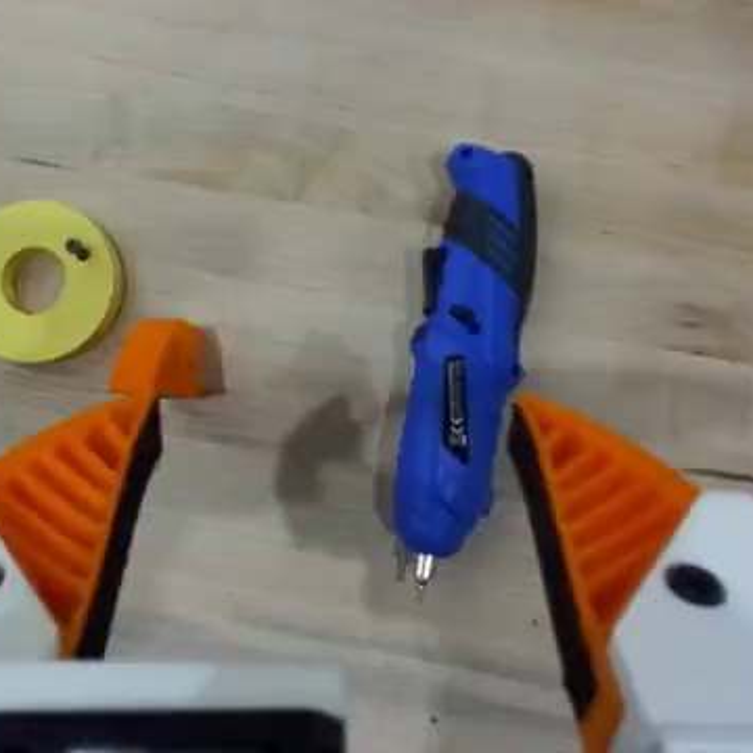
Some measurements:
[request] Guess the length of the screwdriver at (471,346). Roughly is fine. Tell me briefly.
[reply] Estimated 20 centimetres.
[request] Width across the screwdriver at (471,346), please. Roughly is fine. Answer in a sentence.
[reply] It measures about 5 centimetres.
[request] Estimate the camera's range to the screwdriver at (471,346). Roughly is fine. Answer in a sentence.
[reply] I'd say 36 centimetres.
